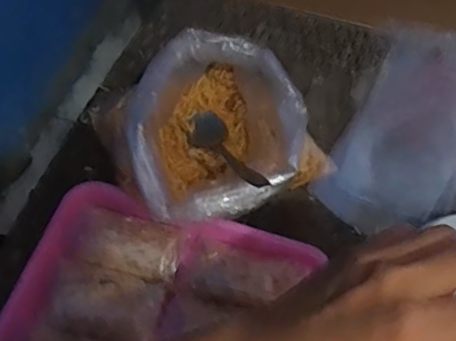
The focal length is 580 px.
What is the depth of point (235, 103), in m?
0.430
